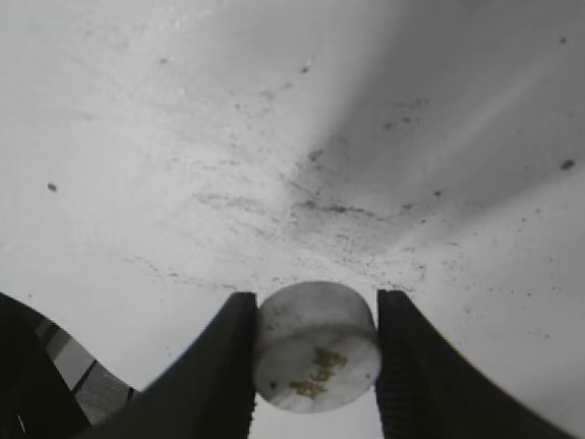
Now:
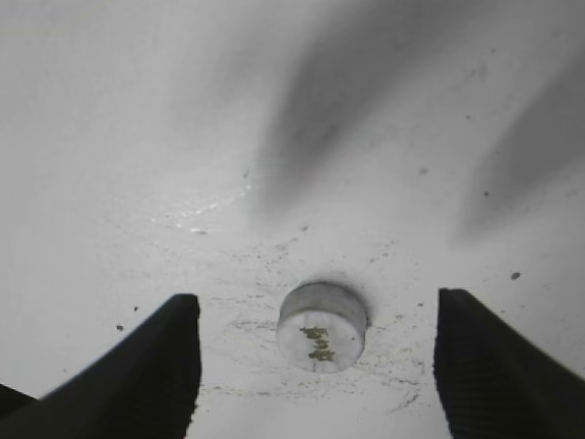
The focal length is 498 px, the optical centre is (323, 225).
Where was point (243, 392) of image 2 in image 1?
[205, 283]
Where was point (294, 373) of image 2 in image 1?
[268, 266]
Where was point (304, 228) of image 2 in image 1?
[304, 69]
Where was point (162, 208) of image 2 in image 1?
[106, 16]
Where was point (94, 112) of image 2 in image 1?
out of view
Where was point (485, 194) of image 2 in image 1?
[568, 37]
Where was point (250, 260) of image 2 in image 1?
[226, 109]
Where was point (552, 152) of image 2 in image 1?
out of view
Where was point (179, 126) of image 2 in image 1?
out of view
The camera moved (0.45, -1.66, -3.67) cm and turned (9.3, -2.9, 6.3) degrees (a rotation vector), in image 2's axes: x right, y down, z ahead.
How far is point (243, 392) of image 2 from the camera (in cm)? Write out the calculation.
In image 1: (205, 283)
Lens distortion: small
Without the rotation = (205, 283) rotated by (-9.3, 2.9, -6.3) degrees = (239, 378)
Parallax in y = 378 - 392 = -14 px
Pixels from centre = 378 - 225 = 153 px
Depth = (focal length · move down - pixels from centre · move ahead) / parallax = (498 · (-1.66) - 153 · (-3.67)) / (-14) = (-826.68 - (-561.51)) / (-14) = -265.17 / (-14) = 18.9 cm
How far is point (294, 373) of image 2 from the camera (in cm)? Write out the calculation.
In image 1: (268, 266)
Lens distortion: small
Without the rotation = (268, 266) rotated by (-9.3, 2.9, -6.3) degrees = (302, 353)
Parallax in y = 353 - 373 = -20 px
Pixels from centre = 353 - 225 = 128 px
Depth = (focal length · move down - pixels from centre · move ahead) / parallax = (498 · (-1.66) - 128 · (-3.67)) / (-20) = (-826.68 - (-469.76)) / (-20) = -356.92 / (-20) = 17.8 cm
